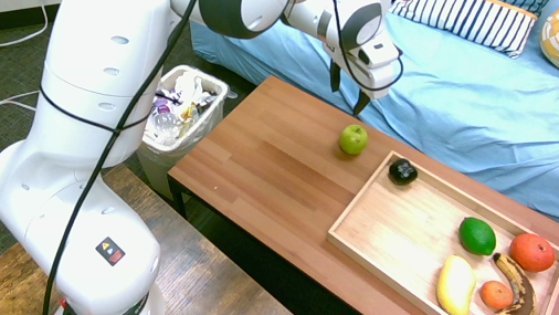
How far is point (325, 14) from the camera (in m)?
0.762
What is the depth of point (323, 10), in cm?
76.6
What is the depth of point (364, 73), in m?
0.892
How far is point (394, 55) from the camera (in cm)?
84.3
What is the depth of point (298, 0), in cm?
60.5
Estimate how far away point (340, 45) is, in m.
0.773
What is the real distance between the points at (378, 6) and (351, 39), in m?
0.079
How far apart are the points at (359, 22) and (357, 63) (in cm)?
18.0
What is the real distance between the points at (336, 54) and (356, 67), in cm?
7.5
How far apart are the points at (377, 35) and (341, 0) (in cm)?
13.9
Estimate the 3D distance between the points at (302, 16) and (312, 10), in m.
0.023
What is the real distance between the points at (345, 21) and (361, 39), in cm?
5.5
